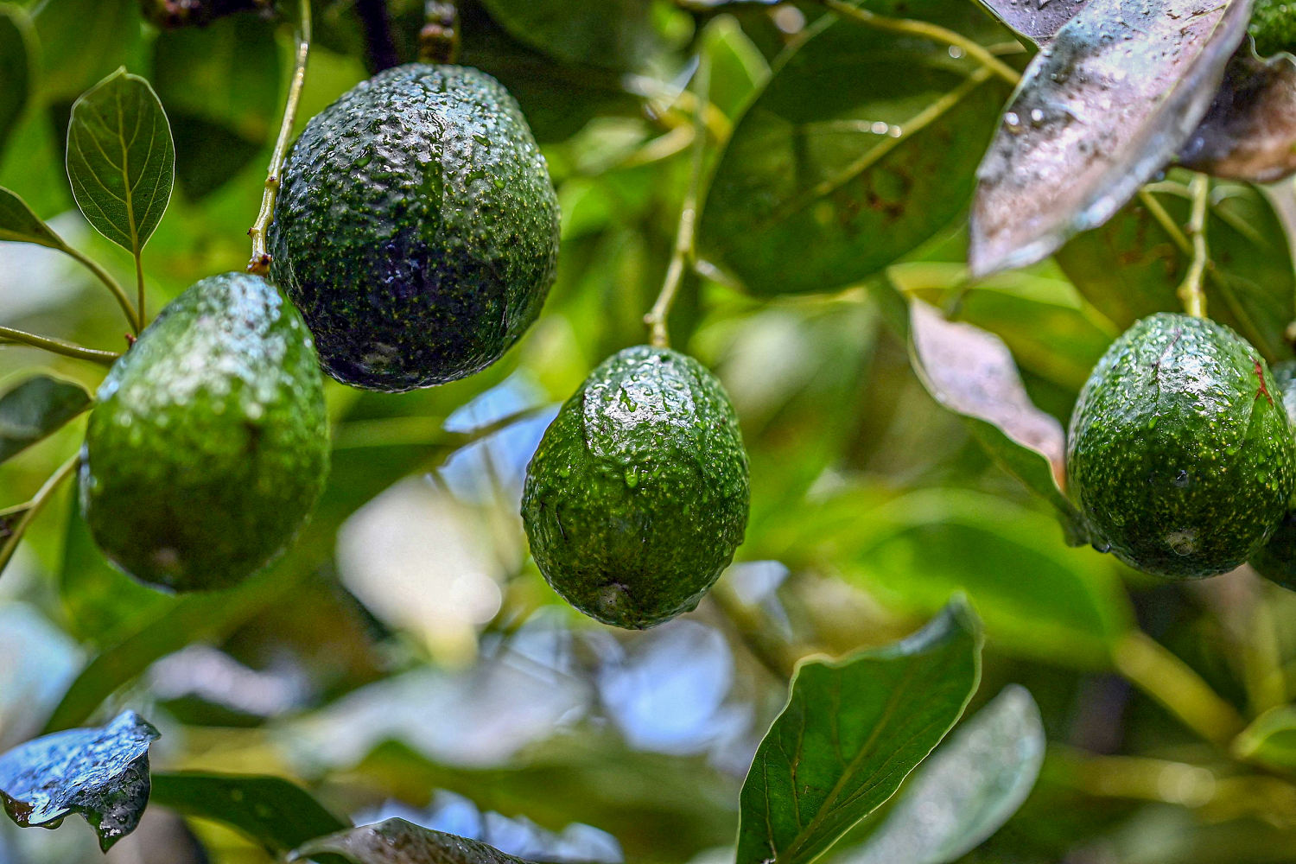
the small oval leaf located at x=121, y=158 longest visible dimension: 5.2 centimeters.
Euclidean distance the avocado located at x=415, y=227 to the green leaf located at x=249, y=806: 24.7 centimeters.
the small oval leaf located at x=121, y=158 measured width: 3.1 centimeters.
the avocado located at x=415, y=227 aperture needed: 8.1 centimeters.
